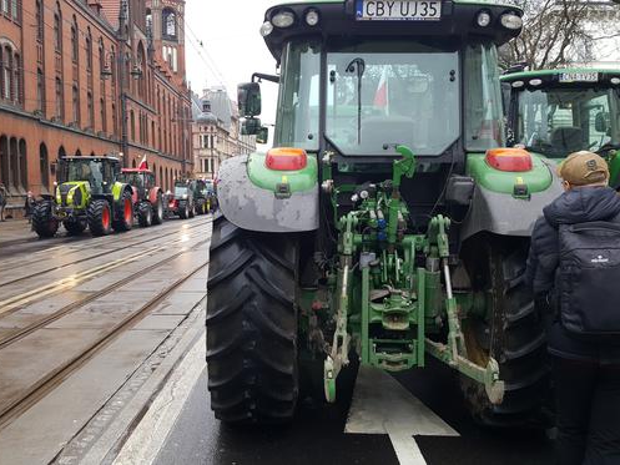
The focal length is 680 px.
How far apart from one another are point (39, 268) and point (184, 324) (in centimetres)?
656

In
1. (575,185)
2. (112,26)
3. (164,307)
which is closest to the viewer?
(575,185)

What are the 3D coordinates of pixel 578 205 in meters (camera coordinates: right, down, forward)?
(1.20, -0.12, 3.06)

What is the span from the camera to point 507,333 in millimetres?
3864

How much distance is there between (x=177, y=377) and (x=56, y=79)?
128ft

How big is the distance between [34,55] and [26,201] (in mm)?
9052

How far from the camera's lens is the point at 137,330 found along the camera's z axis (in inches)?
298

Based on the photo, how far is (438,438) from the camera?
4266mm

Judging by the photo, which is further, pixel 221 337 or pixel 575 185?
pixel 221 337

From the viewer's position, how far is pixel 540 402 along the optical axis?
13.0 feet

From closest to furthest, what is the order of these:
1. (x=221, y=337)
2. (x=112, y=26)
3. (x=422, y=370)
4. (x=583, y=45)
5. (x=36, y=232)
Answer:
1. (x=221, y=337)
2. (x=422, y=370)
3. (x=36, y=232)
4. (x=583, y=45)
5. (x=112, y=26)

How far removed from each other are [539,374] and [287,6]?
2.74 m

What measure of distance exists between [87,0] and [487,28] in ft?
165

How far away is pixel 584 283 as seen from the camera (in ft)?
9.74

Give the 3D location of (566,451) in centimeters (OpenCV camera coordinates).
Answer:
(123, 105, 329)

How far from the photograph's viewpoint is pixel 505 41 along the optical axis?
4691 mm

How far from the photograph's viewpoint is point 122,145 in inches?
2110

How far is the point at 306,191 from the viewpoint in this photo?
4133mm

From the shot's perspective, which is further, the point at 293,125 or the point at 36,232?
the point at 36,232

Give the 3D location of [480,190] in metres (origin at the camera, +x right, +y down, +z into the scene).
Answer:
(1.04, -0.26, 4.18)

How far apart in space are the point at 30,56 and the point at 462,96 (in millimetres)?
36297

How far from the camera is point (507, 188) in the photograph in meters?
4.06

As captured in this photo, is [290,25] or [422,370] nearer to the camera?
[290,25]
